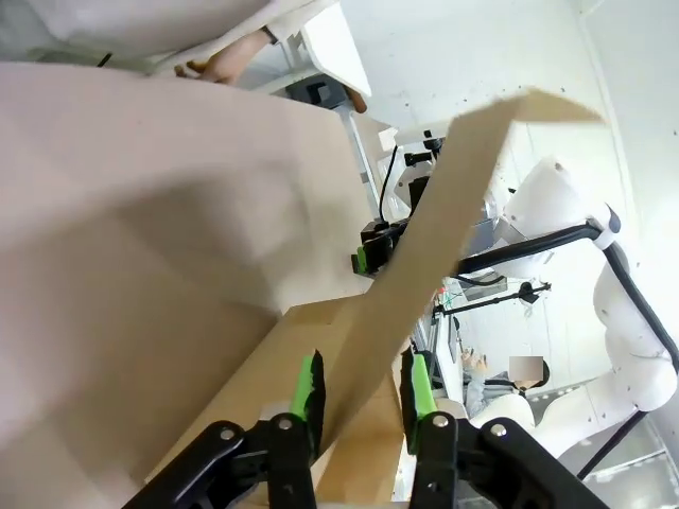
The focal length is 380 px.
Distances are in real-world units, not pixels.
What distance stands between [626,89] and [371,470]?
300.9 centimetres

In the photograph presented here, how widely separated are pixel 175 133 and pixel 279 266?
0.593 feet

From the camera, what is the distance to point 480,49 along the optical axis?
99.67 inches

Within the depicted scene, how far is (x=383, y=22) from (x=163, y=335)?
2892 mm

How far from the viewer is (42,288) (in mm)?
162

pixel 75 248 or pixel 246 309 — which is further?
pixel 246 309

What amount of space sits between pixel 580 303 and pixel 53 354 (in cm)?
365.7

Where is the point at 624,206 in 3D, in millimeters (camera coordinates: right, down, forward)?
(2431, -465, 2628)

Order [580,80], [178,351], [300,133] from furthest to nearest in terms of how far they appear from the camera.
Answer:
1. [580,80]
2. [300,133]
3. [178,351]

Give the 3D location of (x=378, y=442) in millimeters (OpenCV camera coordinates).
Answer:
(45, 213, 413)

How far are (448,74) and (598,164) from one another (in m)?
1.448

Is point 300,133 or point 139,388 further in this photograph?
point 300,133

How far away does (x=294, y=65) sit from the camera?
3.317 feet

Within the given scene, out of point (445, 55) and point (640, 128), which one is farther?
point (445, 55)

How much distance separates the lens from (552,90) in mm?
2507

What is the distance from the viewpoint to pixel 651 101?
5.712ft

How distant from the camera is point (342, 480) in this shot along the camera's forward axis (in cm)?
37.3

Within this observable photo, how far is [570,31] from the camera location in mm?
2284

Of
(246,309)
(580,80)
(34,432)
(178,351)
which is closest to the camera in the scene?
(34,432)

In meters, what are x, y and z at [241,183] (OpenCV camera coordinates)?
(-0.100, -0.078, 0.376)

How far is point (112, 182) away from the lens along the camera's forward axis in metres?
0.223

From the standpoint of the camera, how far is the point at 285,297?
1.345ft

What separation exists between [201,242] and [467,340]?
339.3 centimetres
